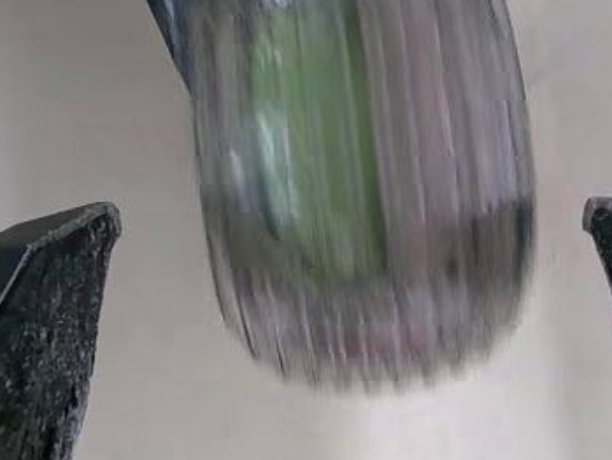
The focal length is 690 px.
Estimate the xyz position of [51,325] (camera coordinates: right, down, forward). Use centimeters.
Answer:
(-2.9, 1.1, 7.7)

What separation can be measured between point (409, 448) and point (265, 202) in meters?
0.105

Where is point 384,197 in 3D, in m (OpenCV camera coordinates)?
(0.010, -0.004, 0.091)

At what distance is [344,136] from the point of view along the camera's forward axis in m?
0.090

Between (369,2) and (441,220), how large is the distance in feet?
0.100

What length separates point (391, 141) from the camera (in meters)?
0.090

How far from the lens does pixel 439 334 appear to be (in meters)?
0.097

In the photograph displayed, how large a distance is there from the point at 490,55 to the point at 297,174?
3.1 cm

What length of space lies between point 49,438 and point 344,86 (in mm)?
55

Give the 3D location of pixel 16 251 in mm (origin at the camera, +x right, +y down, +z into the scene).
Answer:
(-31, 2, 73)

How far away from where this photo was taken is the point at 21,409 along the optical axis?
0.069 meters

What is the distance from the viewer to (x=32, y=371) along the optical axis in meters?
0.072

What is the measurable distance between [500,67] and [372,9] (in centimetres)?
2.0

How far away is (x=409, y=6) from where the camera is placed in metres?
0.090

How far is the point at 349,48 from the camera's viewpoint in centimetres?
9.0

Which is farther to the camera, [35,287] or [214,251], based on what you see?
[214,251]

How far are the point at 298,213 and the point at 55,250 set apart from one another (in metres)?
0.031

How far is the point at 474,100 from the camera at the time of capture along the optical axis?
9.3cm

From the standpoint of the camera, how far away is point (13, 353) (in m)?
0.068
